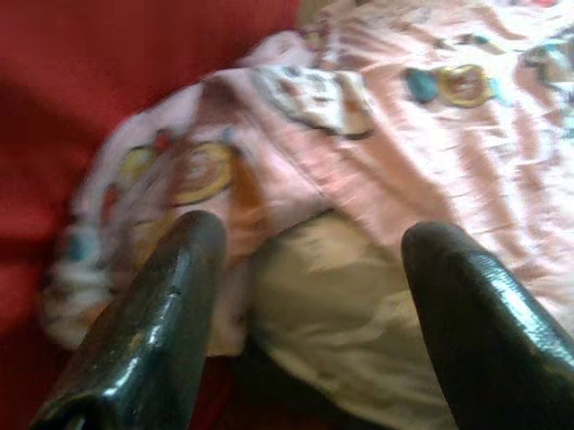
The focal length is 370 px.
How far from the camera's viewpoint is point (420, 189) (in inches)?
13.80

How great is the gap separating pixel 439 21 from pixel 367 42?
0.591 feet

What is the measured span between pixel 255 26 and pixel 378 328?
1.543 feet

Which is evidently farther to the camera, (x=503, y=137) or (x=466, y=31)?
(x=466, y=31)

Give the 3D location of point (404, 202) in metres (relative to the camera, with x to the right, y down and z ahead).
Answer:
(0.113, -0.013, 0.352)

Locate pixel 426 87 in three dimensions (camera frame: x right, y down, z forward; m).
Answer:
(0.166, -0.155, 0.434)

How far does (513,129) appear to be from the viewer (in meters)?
0.402

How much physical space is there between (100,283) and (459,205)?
1.132 ft

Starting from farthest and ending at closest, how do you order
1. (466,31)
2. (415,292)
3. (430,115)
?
1. (466,31)
2. (430,115)
3. (415,292)

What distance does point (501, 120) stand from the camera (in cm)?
40.7

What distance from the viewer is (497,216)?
1.103ft

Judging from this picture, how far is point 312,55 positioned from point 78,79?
1.266ft

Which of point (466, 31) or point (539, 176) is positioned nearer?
point (539, 176)

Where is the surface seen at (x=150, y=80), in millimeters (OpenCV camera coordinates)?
(-157, -155, 413)

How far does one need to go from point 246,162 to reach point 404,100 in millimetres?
214

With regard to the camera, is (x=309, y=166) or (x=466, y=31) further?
(x=466, y=31)

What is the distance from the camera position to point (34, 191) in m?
0.311

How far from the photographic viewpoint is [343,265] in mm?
347

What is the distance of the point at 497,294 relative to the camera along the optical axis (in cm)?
6.3

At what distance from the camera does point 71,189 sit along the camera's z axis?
0.355 metres

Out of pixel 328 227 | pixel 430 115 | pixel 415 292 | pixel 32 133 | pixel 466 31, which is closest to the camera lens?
pixel 415 292

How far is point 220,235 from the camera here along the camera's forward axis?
0.099 meters

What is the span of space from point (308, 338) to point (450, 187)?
0.212 m
